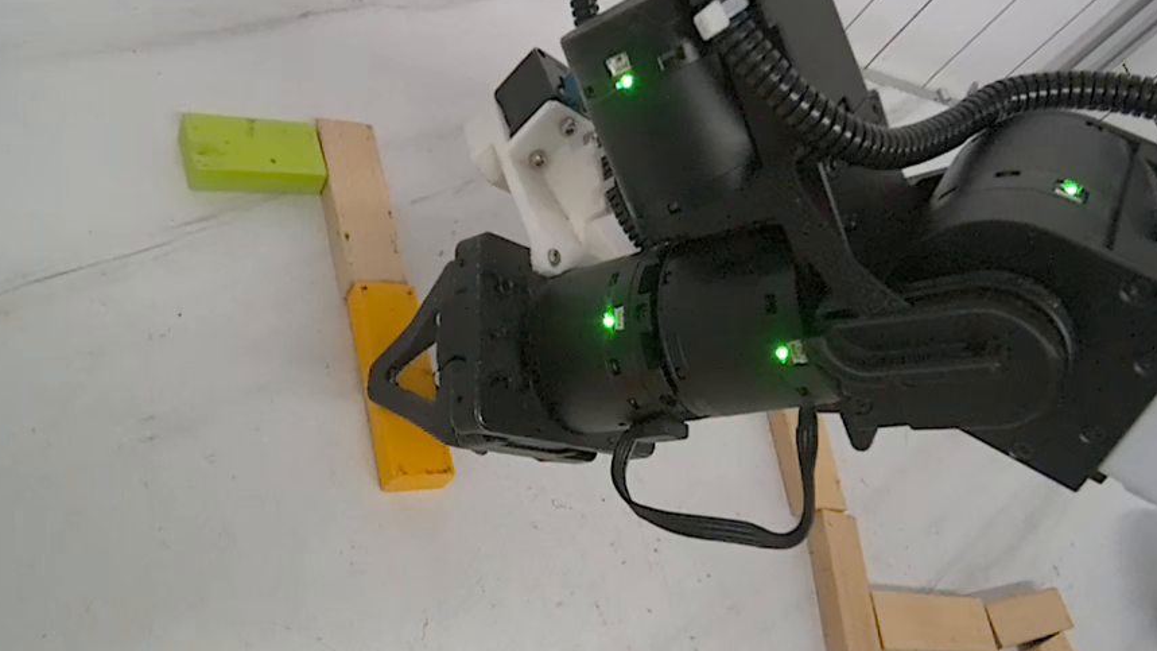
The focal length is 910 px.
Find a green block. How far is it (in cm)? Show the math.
Location: (241, 154)
Endpoints: (181, 151), (323, 155)
Size in pixels = √((323 − 181)² + (155 − 151)²) = 142 px
Physical size ≈ 6.2 cm
Depth = focal length × physical size ÷ size in pixels = 910 × 6.2 ÷ 142 = 39.7 cm
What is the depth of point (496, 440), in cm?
31.1
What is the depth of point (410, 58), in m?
0.506
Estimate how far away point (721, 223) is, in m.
0.254
